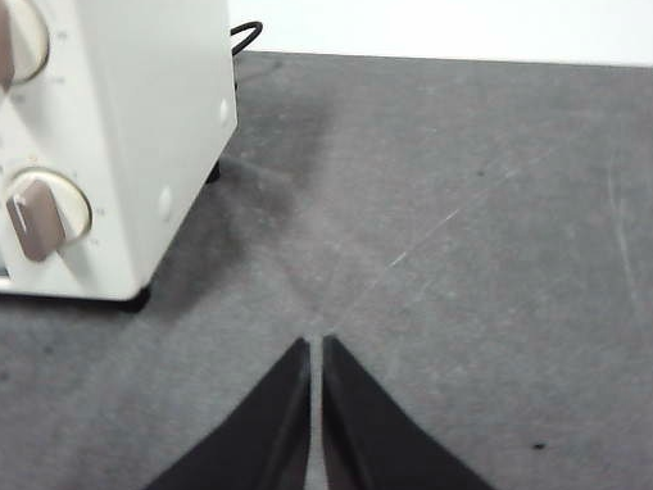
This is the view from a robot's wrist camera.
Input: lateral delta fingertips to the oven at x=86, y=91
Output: 0.087 m to the left, approximately.
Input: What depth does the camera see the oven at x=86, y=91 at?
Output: 0.223 m, roughly.
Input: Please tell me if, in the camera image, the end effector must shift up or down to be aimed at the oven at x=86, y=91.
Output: Up from the camera's view.
